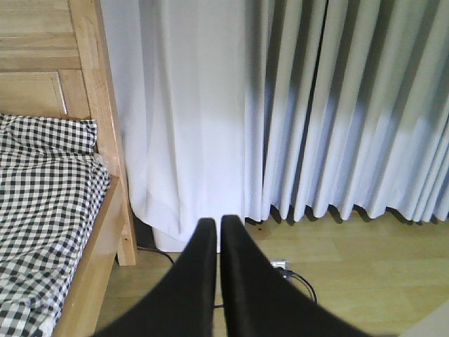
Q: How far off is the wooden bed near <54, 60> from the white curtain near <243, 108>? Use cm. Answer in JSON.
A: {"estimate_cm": 56.0}
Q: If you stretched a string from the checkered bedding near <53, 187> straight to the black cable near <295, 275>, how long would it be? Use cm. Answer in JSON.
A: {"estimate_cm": 88.4}
